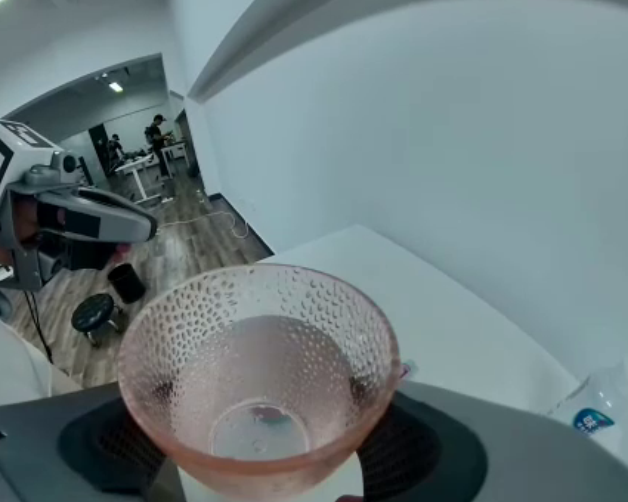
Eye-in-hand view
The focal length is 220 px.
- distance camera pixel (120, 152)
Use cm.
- About 331.9 cm
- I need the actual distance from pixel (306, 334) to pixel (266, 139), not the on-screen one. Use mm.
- About 1334 mm
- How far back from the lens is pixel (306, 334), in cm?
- About 8.9 cm
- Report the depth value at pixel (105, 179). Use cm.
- About 342.5 cm
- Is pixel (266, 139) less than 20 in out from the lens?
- No
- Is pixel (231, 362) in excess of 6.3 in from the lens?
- No
